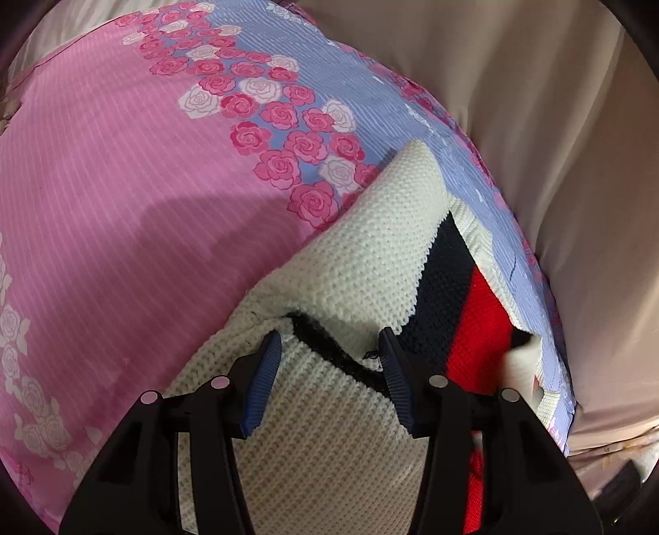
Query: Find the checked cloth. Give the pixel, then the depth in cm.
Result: not in frame
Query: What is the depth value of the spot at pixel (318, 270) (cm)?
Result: 12.0 centimeters
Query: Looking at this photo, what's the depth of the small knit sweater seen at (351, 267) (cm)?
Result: 12.4 centimeters
